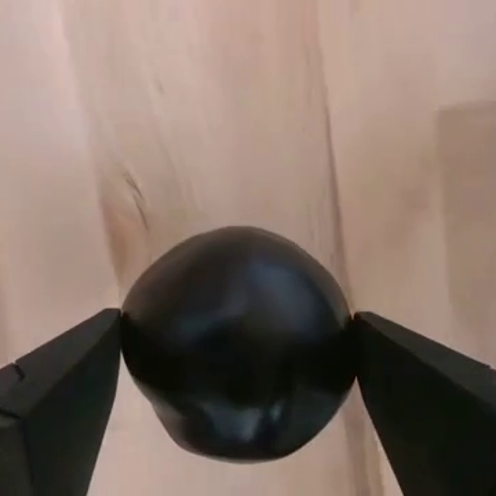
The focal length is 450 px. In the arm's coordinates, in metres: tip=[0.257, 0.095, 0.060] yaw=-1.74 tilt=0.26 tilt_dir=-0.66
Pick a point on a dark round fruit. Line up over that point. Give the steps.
Dark round fruit: at (237, 338)
Spot straight below the gripper: (246, 326)
Gap right in the picture ≈ -0.006 m
Gap up in the picture ≈ 0.004 m
Picture right, in the arm's axes = (cos(yaw), sin(yaw)) = (cos(-1.74), sin(-1.74)) = (-0.168, -0.986)
Picture up, in the arm's axes = (-sin(yaw), cos(yaw)) = (0.986, -0.168)
Move = gap right · picture right + gap up · picture up = -0.006 · (-0.168, -0.986) + 0.004 · (0.986, -0.168) = (0.005, 0.005) m
New position = tip + move = (0.257, 0.095) + (0.005, 0.005) = (0.262, 0.100) m
Length of the move = √(0.005² + 0.005²) = 0.007 m
Lined up before moving (within 0.02 m)? 0.007 < 0.02, so yes
